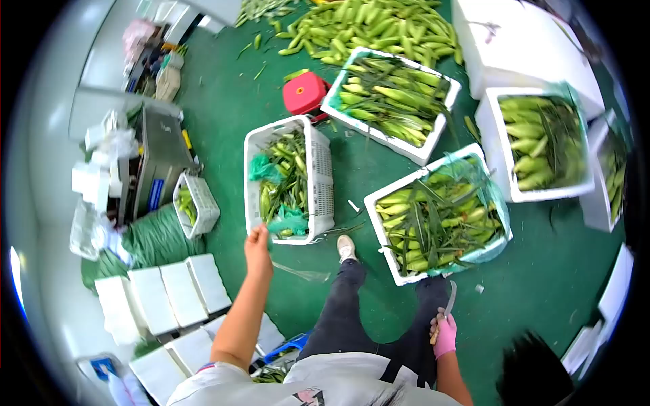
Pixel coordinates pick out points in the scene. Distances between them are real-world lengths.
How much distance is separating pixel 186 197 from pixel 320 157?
1642 mm

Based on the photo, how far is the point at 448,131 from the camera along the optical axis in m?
1.005

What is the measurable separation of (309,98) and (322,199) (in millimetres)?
601

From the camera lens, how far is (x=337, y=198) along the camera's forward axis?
1.352m

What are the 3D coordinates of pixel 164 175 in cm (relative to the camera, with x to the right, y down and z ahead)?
(-172.7, -26.6, 178.4)

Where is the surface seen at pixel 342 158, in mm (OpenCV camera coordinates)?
(133, -269, 1339)

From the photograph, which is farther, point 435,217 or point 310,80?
point 310,80

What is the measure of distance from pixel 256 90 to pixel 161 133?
1.338 metres

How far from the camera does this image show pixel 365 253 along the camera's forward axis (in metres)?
1.243

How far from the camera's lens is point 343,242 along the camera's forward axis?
4.149ft

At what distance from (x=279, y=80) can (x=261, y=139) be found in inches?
29.39

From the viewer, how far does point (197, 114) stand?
228.2cm

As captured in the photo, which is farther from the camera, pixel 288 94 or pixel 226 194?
pixel 226 194

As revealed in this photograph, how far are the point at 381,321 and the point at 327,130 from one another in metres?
1.369

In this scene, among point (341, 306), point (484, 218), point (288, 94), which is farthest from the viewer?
point (288, 94)

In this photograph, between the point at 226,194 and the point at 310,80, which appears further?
the point at 226,194

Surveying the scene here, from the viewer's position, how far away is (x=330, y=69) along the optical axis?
54.06 inches

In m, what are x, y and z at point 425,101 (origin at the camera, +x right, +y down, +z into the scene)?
(0.468, -0.445, 0.781)

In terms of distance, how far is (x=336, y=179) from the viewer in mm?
1345

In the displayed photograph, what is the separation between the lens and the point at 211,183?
2.025 meters

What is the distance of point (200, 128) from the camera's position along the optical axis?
2194mm

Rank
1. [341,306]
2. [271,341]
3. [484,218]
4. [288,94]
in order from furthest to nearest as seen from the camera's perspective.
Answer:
[271,341]
[288,94]
[484,218]
[341,306]

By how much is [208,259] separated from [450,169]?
2.285 m
